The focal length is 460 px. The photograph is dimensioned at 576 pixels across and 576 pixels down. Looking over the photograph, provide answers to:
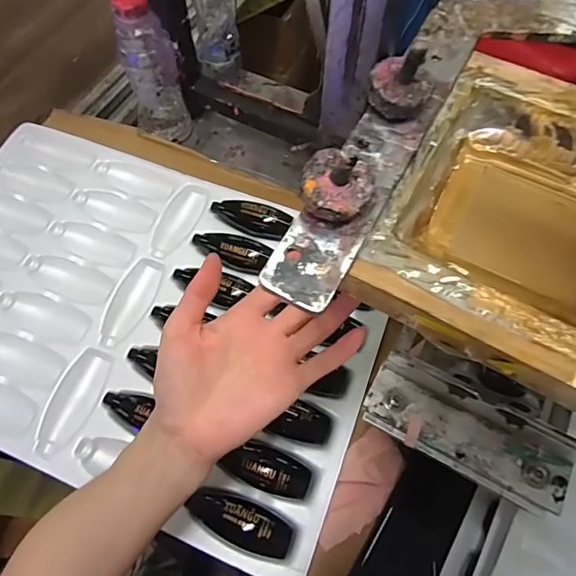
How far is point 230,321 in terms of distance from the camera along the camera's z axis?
0.964ft

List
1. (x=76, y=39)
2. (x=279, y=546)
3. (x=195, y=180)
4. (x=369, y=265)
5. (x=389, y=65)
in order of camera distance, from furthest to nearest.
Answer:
(x=76, y=39), (x=195, y=180), (x=279, y=546), (x=389, y=65), (x=369, y=265)

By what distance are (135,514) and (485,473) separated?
23.4 centimetres

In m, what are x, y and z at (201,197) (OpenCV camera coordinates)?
(-0.111, -0.116, 0.575)

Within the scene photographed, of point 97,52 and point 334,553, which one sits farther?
point 97,52

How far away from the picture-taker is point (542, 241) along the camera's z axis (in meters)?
0.235

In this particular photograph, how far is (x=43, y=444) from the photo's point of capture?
0.456 m

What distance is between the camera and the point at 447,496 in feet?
1.796

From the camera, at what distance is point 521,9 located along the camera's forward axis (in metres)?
0.264

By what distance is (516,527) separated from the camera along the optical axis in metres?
0.346

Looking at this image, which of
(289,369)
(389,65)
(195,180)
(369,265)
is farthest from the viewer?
(195,180)

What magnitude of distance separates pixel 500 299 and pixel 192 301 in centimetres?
17.6

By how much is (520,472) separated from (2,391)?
19.19 inches

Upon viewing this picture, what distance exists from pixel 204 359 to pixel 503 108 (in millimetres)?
223

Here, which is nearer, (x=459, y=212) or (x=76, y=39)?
(x=459, y=212)

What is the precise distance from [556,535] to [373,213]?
0.301 m

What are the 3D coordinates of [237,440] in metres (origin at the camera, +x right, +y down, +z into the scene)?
(-0.031, 0.091, 0.279)

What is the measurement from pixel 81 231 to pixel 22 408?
0.213 metres

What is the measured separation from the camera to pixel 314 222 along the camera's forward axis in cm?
20.5

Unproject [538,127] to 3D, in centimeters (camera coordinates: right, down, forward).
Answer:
(13.3, -8.6, 24.7)

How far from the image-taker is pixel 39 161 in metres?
0.593

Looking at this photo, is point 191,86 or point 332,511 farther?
point 191,86

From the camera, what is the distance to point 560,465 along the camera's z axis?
31.7cm
